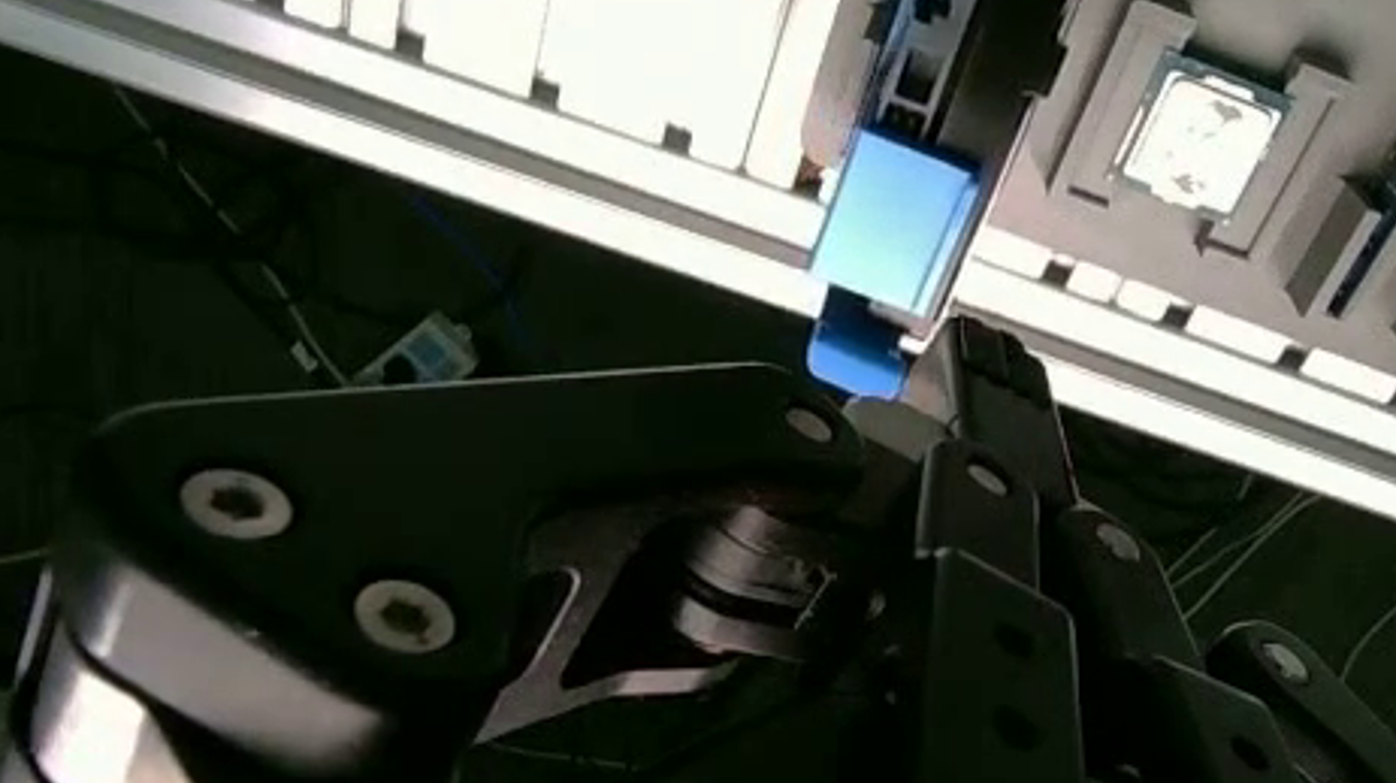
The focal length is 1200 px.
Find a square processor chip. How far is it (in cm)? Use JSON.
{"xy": [1204, 125], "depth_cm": 31.8}
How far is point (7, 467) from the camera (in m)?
1.439
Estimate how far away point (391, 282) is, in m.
1.288
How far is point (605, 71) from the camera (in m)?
0.339
